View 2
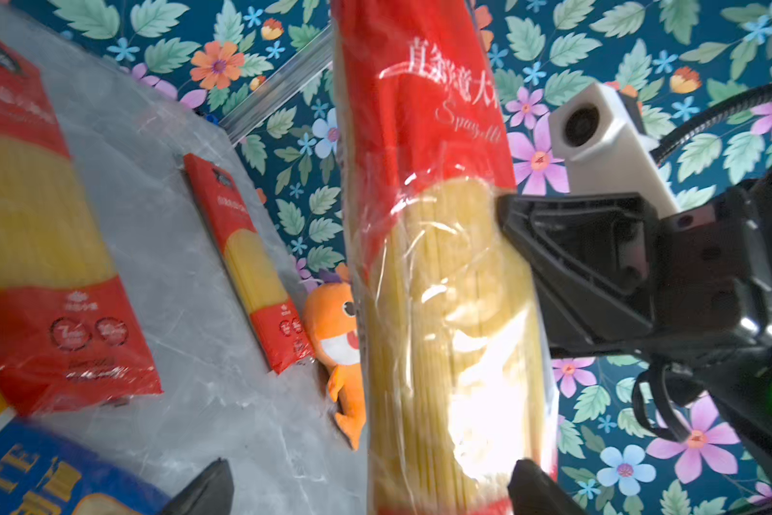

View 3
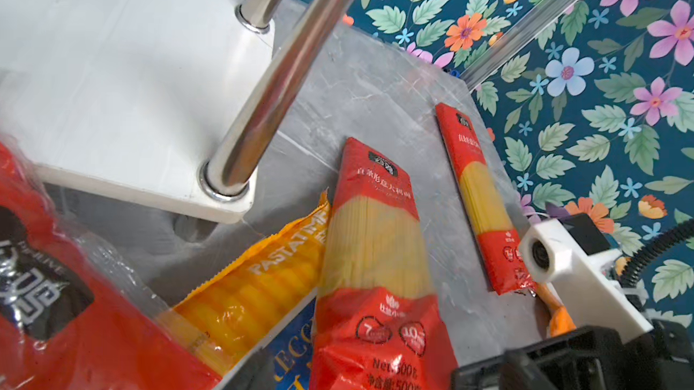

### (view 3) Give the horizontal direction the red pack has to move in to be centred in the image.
left

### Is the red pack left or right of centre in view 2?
left

